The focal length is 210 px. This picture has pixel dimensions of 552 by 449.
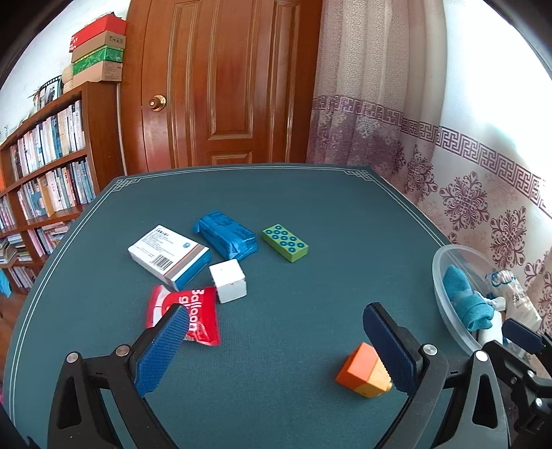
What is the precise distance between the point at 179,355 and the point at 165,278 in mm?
88

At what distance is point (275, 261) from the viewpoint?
0.268 m

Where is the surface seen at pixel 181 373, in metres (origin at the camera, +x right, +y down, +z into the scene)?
(-0.085, 0.115, 0.148)

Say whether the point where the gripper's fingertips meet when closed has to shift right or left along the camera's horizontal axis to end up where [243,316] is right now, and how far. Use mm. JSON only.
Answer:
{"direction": "left", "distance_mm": 34}

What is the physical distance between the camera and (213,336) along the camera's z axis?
164 millimetres

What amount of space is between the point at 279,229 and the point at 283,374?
0.191m

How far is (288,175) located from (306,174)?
0.162 ft

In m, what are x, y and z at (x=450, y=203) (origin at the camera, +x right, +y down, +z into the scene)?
(0.392, -0.088, 0.357)

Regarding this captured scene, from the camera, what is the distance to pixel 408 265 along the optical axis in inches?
10.78

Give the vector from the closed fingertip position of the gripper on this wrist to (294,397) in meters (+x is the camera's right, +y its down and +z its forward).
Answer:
(0.014, 0.093, 0.011)

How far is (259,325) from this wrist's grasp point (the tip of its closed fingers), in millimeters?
83

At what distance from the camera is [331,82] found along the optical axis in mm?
481

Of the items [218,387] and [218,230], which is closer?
[218,387]

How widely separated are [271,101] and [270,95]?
0.027m

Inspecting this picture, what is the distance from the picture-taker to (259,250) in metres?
0.282

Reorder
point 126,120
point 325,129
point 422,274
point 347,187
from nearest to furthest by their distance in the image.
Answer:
point 422,274, point 347,187, point 325,129, point 126,120

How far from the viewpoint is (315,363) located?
16.8 centimetres

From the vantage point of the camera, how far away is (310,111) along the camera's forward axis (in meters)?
0.788

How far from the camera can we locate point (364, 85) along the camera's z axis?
424 millimetres

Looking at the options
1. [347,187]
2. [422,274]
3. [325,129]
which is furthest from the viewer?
[325,129]

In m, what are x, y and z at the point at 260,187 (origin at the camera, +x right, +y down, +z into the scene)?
(-0.035, -0.116, 0.430)

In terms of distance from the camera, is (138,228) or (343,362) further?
(138,228)

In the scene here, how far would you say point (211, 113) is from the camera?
2.362ft

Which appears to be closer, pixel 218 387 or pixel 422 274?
pixel 218 387

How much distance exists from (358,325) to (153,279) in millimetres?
243

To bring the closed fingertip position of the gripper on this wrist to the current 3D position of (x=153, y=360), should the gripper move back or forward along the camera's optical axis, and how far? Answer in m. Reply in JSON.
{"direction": "back", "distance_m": 0.064}

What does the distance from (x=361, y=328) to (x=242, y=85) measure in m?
0.893
